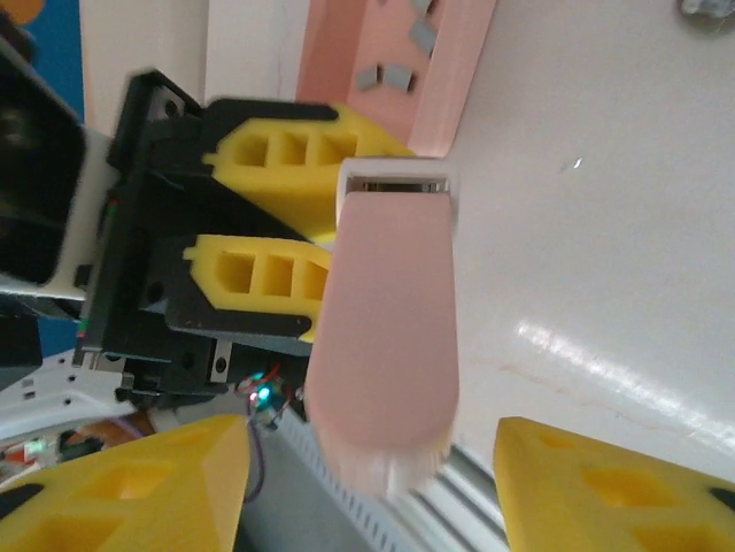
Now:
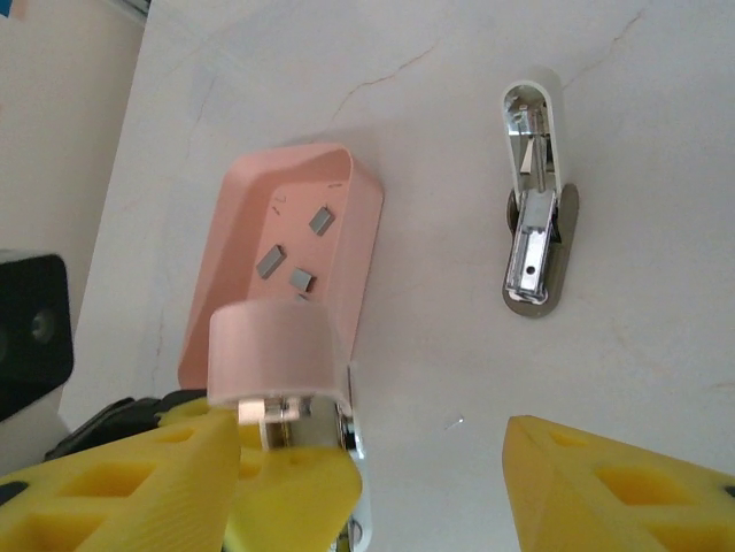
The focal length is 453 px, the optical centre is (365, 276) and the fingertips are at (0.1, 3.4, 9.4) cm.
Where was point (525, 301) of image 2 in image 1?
[702, 15]
